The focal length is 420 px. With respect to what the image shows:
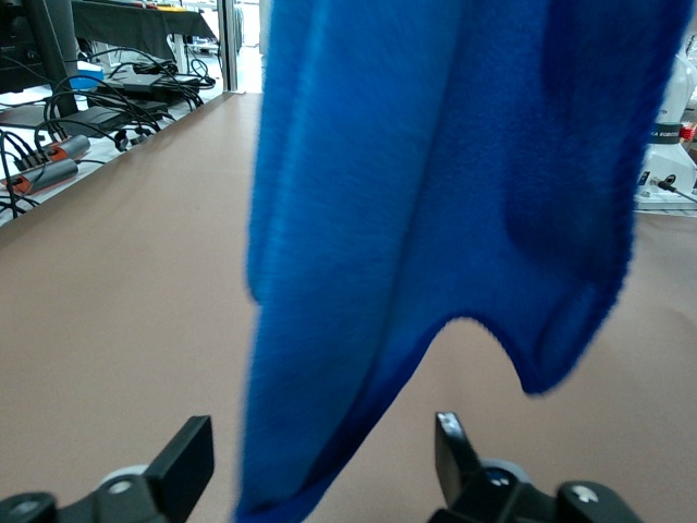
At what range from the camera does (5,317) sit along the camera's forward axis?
404mm

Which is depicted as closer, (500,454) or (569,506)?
(569,506)

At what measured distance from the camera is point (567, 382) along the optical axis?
1.295 feet

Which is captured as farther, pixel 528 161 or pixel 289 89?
pixel 528 161

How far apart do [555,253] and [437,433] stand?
7.2cm

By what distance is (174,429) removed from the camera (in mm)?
317

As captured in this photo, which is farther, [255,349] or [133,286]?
[133,286]

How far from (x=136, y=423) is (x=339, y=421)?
26.0 centimetres

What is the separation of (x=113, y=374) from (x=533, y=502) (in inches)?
13.97

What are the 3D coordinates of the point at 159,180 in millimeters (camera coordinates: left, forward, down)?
(334, 730, -149)

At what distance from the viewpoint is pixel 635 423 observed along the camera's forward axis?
35.9 cm

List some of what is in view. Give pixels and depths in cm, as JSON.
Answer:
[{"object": "towel", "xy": [436, 207], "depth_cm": 12.6}]

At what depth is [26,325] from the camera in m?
0.40

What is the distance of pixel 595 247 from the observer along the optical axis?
13.2cm

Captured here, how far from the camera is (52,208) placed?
0.60m

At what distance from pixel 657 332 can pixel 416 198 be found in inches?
19.29

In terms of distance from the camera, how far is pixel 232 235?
578mm

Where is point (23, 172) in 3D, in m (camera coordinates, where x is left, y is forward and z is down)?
(0.495, 0.631, -0.141)
